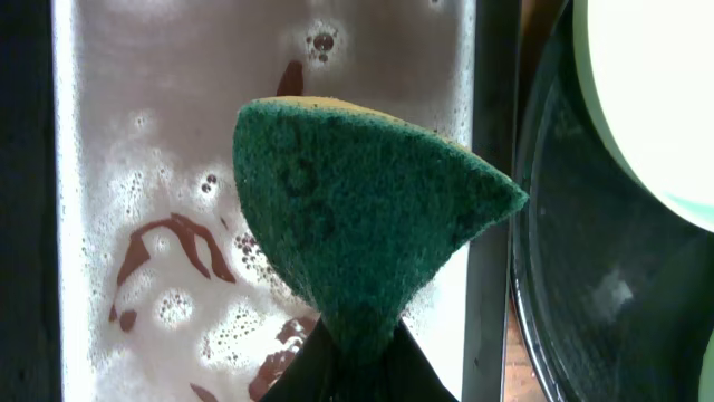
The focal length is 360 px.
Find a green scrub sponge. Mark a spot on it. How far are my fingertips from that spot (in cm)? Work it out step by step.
Where the fingertips would meet: at (355, 330), depth ≈ 9.5 cm
Green scrub sponge: at (357, 212), depth ≈ 7.2 cm
Ahead = object depth - fingertip depth = 7.2 - 9.5 = -2.3 cm
Right of the fingertips ≈ 0.1 cm
Down from the fingertips ≈ -3.2 cm
Distance = √(ahead² + right² + down²) = √((-2.3)² + 0.1² + (-3.2)²) = 3.9 cm
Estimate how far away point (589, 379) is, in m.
0.166
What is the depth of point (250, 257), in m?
0.155
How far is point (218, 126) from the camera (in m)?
0.151
